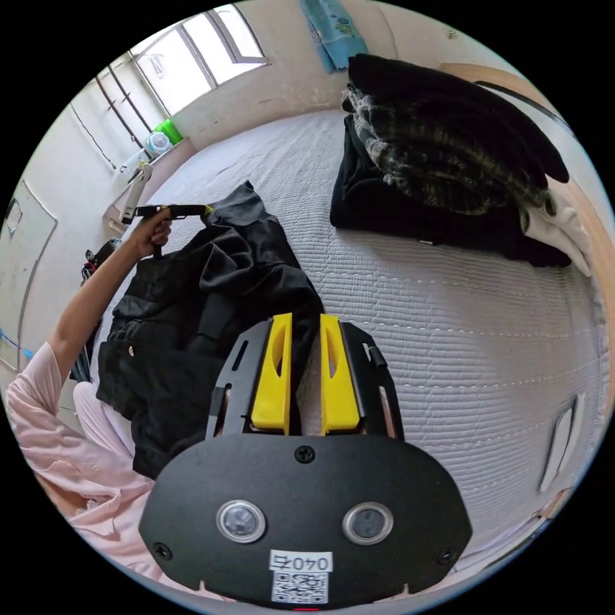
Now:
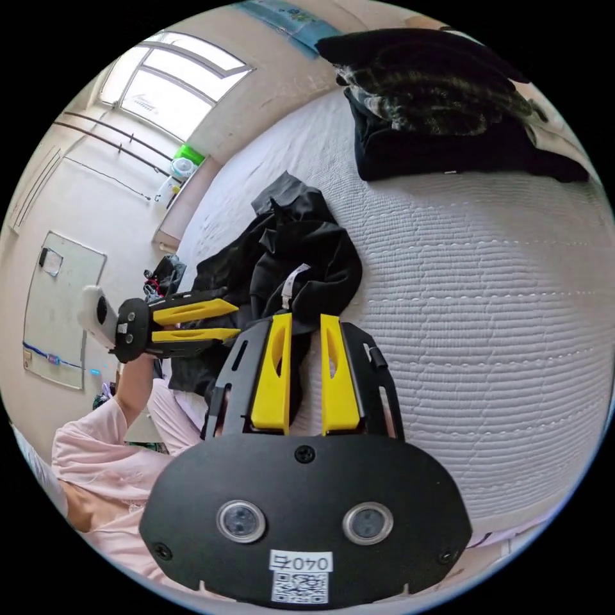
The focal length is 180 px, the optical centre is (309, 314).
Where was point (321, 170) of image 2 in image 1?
[291, 195]
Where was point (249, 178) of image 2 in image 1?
[216, 177]
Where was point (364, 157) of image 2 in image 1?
[342, 203]
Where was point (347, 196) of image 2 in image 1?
[311, 239]
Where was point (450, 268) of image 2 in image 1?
[400, 353]
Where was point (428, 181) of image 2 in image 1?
[400, 247]
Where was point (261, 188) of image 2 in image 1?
[224, 194]
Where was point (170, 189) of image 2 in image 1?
[137, 163]
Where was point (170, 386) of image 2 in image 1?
[98, 395]
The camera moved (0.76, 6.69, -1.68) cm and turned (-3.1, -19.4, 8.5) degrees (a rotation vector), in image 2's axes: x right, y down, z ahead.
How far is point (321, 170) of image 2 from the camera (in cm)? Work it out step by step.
Match in image 1: (291, 195)
Lens distortion: too large to triangulate
Estimated depth ≈ 36.3 cm
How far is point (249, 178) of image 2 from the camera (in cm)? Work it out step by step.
Match in image 1: (216, 177)
Lens distortion: too large to triangulate
Estimated depth ≈ 70.1 cm
